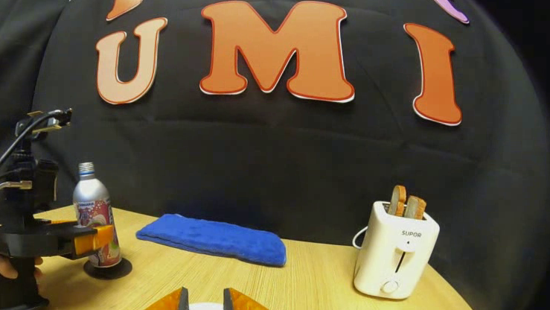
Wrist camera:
- the spot at <109, 302> depth estimate: 21 centimeters
- front-most of the spot at <295, 38>, the spot at <117, 203>: the spot at <295, 38>
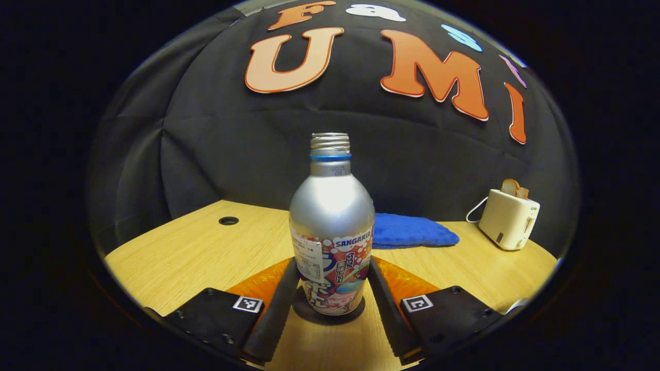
- the spot at <220, 203> depth estimate: 44 centimeters
- front-most of the spot at <331, 294>, the spot at <316, 84>: the spot at <331, 294>
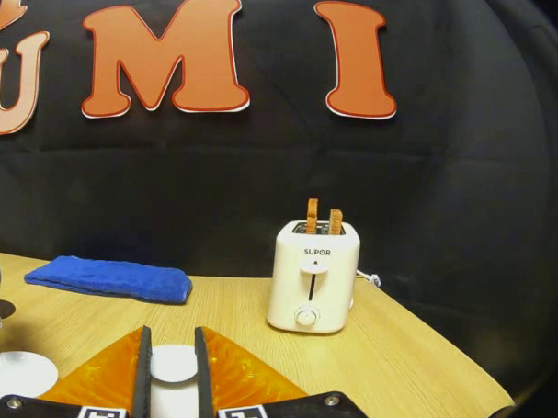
- the spot at <292, 151> depth estimate: 54 centimeters
- front-most of the spot at <124, 267>, the spot at <369, 60>: the spot at <369, 60>
